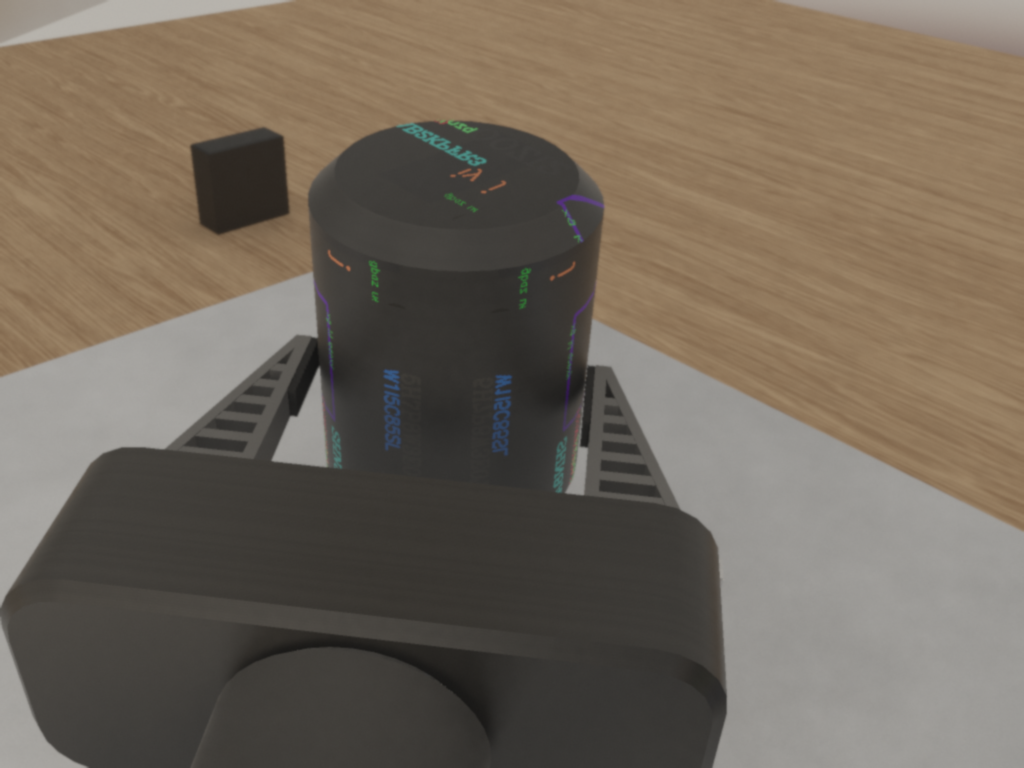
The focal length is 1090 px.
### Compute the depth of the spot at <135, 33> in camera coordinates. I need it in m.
4.24

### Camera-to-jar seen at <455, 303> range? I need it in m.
0.22

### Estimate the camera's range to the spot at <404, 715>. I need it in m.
0.16

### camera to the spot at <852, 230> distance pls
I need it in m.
2.84

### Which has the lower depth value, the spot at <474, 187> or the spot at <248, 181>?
spot at <474, 187>

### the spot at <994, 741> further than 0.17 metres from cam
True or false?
true

